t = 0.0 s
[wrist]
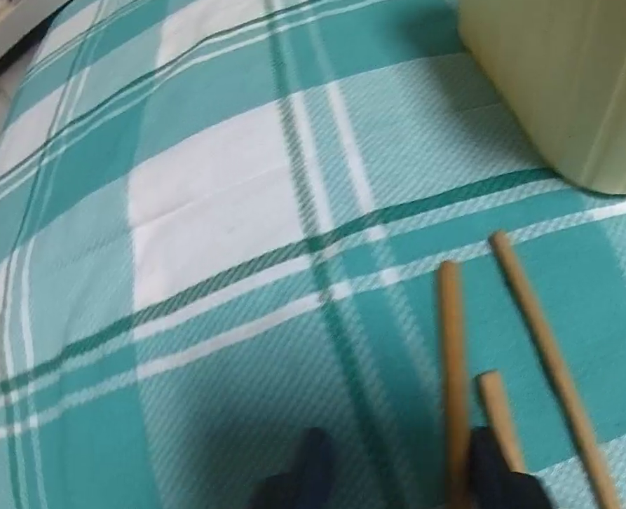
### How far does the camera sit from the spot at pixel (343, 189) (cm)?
16.1 centimetres.

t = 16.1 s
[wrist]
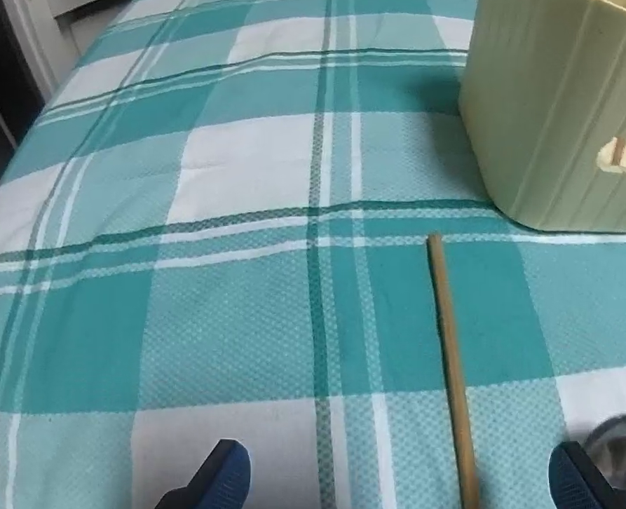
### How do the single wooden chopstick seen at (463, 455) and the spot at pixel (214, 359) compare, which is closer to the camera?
The single wooden chopstick seen at (463, 455).

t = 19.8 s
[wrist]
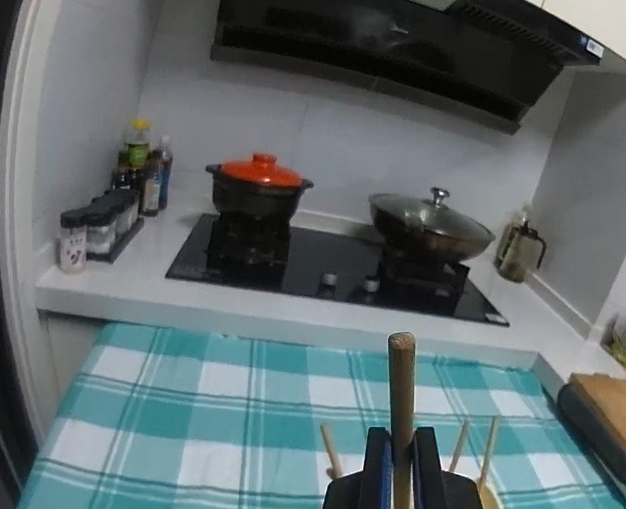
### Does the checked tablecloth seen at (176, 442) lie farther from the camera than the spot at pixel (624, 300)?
Nope.

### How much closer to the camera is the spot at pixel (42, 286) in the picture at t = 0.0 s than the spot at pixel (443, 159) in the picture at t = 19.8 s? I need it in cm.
106.4 centimetres.

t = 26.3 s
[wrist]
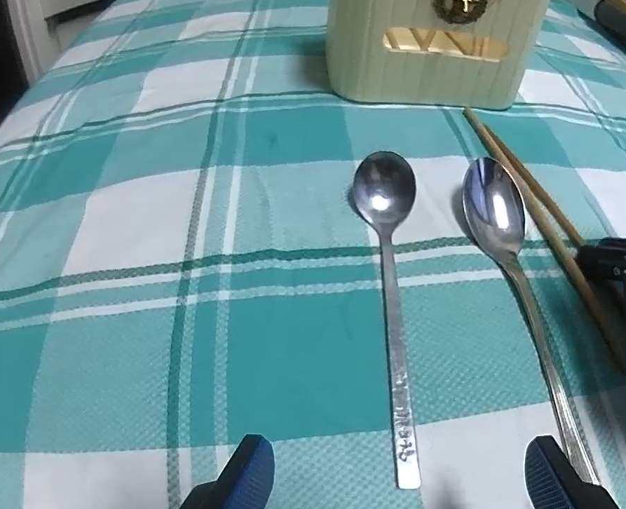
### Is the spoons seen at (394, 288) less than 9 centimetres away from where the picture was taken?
Nope.

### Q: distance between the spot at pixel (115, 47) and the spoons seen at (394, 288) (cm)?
47.5 centimetres.

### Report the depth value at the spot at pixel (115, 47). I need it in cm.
45.7 centimetres.

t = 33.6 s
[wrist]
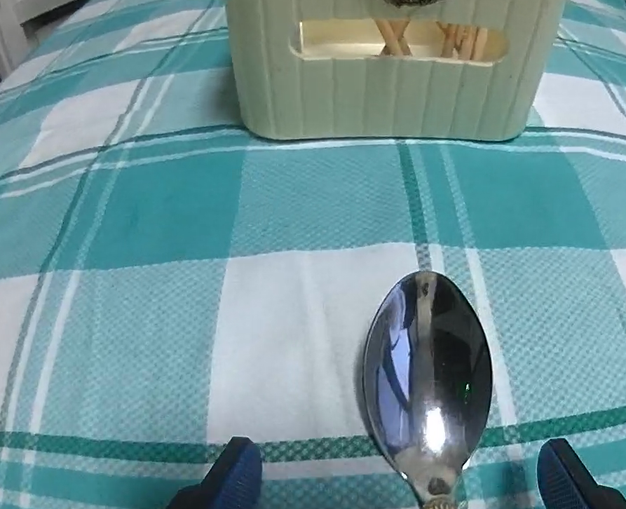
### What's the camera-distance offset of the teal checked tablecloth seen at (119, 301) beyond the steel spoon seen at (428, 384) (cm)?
5.4 centimetres.

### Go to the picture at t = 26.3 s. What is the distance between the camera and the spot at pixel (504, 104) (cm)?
32.8 centimetres.

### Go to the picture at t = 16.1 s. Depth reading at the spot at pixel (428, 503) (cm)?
13.0 centimetres.

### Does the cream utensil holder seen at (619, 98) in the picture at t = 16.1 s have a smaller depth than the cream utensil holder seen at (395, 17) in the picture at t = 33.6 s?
Yep.

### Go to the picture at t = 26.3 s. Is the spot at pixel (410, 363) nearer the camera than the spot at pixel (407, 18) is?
Yep.

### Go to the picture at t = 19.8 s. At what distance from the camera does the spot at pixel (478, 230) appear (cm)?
99.3 centimetres.

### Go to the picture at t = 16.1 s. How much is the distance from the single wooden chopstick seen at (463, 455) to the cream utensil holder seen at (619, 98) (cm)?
15.0 centimetres.

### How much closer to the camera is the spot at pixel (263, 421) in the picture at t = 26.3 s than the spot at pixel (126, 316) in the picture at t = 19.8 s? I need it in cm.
55.9 centimetres.

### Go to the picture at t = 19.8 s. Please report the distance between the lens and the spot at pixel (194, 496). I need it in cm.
43.2 centimetres.

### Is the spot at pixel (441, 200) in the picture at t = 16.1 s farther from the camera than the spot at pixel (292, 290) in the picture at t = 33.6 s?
Yep.

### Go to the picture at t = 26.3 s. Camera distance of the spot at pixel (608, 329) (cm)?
18.5 centimetres.

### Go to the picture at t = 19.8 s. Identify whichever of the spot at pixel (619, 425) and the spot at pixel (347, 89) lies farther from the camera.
The spot at pixel (347, 89).

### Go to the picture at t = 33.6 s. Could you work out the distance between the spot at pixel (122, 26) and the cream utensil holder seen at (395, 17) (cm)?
38.8 centimetres.

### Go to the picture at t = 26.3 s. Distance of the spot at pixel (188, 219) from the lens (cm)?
24.4 centimetres.

